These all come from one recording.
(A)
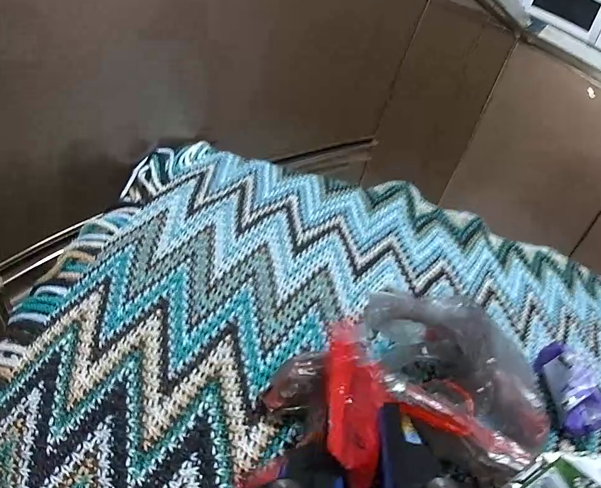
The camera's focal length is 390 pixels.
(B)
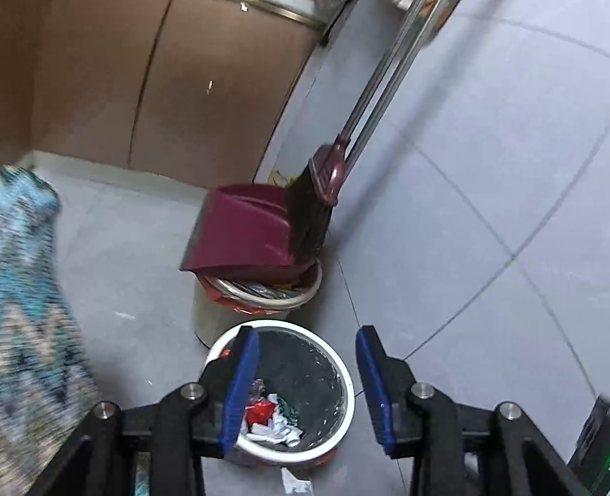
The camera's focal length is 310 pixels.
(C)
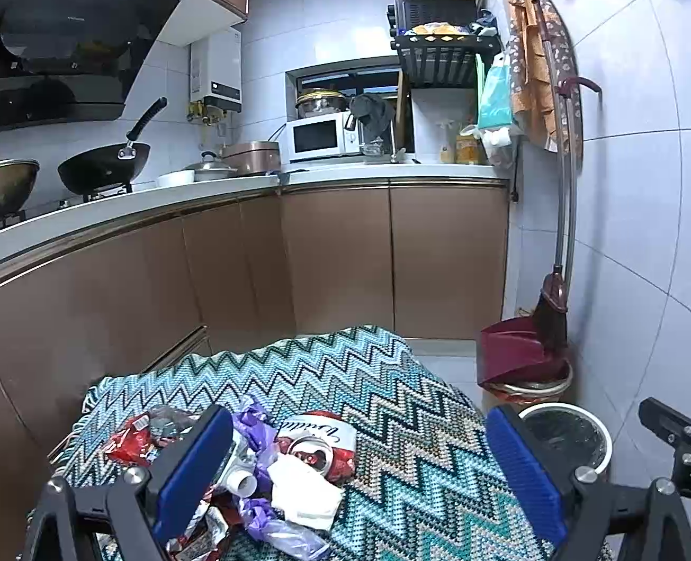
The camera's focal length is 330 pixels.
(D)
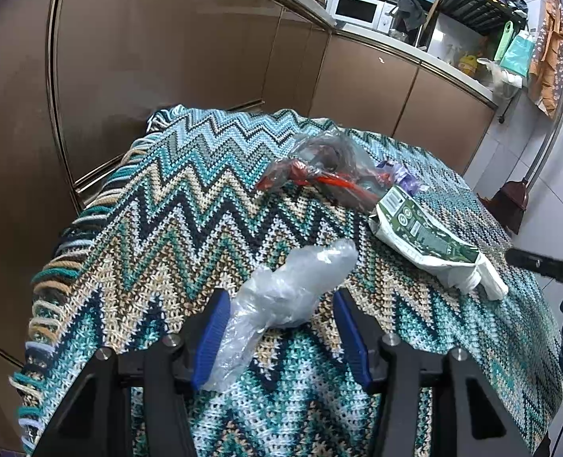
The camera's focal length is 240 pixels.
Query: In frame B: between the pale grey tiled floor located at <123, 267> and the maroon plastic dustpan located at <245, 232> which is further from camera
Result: the pale grey tiled floor
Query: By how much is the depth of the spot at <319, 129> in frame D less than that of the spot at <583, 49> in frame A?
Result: 35.8 cm
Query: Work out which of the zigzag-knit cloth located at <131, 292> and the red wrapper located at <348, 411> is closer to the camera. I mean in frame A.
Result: the red wrapper
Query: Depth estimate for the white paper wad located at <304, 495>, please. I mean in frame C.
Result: 25.4 cm
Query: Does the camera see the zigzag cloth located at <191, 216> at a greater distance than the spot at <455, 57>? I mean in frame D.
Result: nope
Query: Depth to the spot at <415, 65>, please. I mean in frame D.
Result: 81.1 cm
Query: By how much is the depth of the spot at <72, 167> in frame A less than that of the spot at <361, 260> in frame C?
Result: 104.2 cm
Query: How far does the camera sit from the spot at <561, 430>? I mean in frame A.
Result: 17.6 cm
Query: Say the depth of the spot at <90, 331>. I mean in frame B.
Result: 57.3 cm
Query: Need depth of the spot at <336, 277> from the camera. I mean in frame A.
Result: 24.5 cm
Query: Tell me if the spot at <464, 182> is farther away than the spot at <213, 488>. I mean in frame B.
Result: nope
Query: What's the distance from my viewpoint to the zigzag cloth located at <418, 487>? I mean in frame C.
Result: 27.8 cm
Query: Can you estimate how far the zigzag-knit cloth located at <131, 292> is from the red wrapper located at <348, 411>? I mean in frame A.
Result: 14.6 cm
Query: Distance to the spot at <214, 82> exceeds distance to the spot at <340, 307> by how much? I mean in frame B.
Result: 15.6 cm
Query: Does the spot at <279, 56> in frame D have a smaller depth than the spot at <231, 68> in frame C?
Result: yep
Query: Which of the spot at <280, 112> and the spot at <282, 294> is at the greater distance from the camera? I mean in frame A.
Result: the spot at <280, 112>
